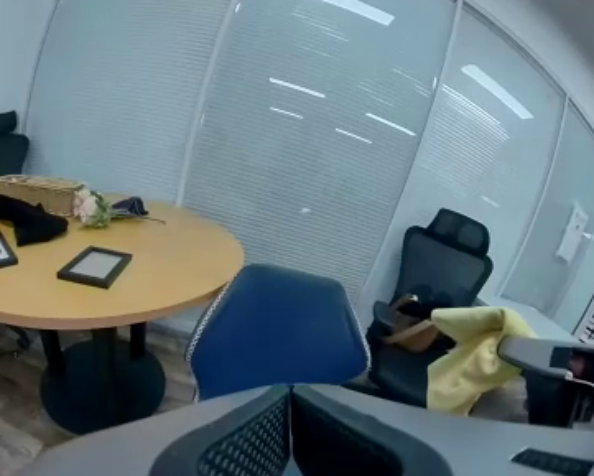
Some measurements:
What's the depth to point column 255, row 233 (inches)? around 46.9 inches
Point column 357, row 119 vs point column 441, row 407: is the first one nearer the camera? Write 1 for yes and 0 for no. 0
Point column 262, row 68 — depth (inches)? around 39.4 inches
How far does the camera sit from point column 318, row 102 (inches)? around 41.9 inches
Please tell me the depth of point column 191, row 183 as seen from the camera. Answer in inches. around 43.1 inches
